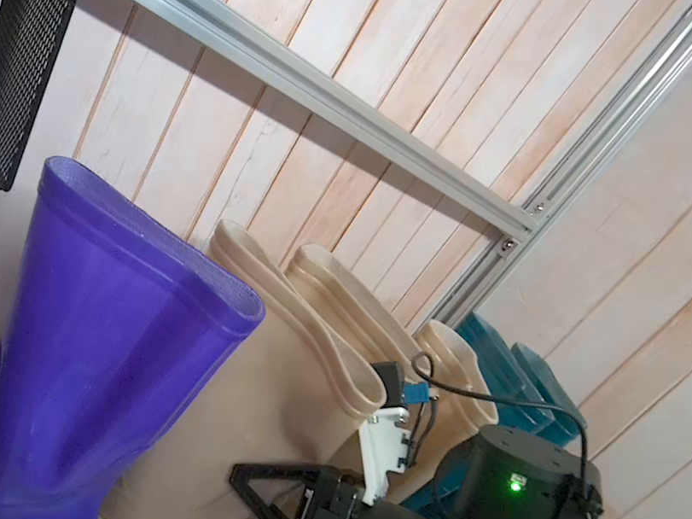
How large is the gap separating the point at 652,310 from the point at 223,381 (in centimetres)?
61.3

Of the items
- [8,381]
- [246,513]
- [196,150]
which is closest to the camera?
[8,381]

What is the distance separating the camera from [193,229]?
22.66 inches

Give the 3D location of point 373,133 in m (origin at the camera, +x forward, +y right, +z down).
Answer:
(0.594, 0.020, -0.110)

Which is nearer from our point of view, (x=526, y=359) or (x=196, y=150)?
(x=196, y=150)

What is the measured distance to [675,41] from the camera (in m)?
0.826

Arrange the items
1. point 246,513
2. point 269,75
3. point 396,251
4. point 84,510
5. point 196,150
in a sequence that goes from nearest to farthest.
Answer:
point 84,510
point 246,513
point 269,75
point 196,150
point 396,251

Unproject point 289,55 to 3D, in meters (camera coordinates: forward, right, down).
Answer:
(0.488, -0.051, -0.152)

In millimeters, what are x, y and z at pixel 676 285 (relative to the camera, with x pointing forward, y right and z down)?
(791, 384, 38)

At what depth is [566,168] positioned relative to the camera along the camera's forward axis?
0.866m

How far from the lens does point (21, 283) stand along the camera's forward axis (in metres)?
0.303

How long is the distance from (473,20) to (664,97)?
328mm

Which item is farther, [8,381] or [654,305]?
[654,305]

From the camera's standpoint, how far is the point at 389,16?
0.591m

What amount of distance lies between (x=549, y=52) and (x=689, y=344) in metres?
0.358

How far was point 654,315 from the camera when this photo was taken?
2.603 ft

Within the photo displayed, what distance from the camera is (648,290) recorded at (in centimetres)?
80.4

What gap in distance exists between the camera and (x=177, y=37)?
466mm

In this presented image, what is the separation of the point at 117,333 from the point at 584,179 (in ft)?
2.364

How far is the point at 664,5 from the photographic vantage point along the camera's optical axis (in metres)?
0.809

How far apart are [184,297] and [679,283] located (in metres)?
0.676

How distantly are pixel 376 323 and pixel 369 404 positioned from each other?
0.109 meters

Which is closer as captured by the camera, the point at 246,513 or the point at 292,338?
the point at 292,338
